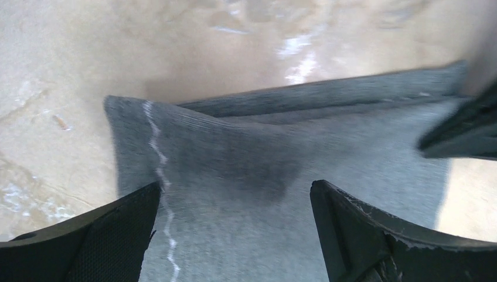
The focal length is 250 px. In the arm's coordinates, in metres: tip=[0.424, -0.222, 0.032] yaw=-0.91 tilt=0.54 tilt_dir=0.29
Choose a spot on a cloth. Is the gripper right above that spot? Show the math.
Cloth: pixel (246, 153)
Where the gripper would land: (234, 173)
Error right in the image ≈ 0.007 m
Error up in the image ≈ 0.014 m
Image right, in the arm's axes = (cos(yaw), sin(yaw)) = (cos(-0.91), sin(-0.91)) = (0.614, -0.790)
Image up, in the arm's axes = (-sin(yaw), cos(yaw)) = (0.790, 0.614)
Move = error right * image right + error up * image up = 0.007 * (0.614, -0.790) + 0.014 * (0.790, 0.614) = (0.015, 0.003) m
Target = tip + move = (0.424, -0.222) + (0.015, 0.003) = (0.439, -0.219) m
Length of the move = sqrt(0.015^2 + 0.003^2) = 0.015 m
Lined up (within 0.02 m)? 0.015 < 0.02, so yes
